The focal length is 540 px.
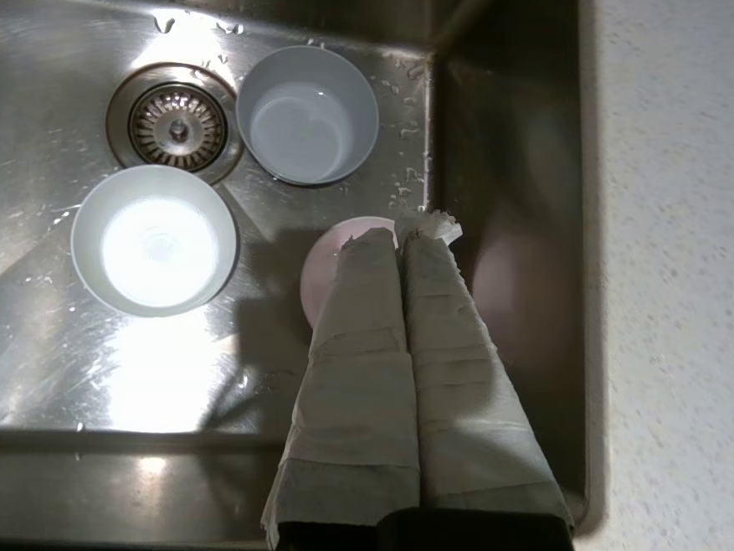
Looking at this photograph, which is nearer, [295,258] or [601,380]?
[601,380]

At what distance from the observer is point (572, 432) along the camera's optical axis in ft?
1.044

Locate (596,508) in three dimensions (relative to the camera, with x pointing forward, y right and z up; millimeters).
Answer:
(291, 123, -126)

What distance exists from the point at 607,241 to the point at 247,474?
0.311 m

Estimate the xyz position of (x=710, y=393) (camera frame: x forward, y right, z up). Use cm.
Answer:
(30.8, 19.3, -6.6)

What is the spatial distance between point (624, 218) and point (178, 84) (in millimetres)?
387

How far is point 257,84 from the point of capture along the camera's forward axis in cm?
48.6

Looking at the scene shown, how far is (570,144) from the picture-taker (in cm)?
34.2

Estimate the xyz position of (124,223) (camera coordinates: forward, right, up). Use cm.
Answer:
(44.1, -20.5, 4.4)

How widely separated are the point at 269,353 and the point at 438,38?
0.346 m

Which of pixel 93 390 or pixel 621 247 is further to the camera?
pixel 93 390

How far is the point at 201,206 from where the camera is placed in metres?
0.451

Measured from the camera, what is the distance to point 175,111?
18.91 inches

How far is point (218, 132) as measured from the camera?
1.605ft

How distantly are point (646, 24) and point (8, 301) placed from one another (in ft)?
1.661

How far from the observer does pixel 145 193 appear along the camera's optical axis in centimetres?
44.1

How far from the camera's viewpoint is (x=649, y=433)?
296 mm

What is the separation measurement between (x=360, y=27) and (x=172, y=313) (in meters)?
0.323

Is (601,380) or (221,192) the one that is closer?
(601,380)

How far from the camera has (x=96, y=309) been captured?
1.441ft

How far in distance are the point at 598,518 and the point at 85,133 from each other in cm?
47.3
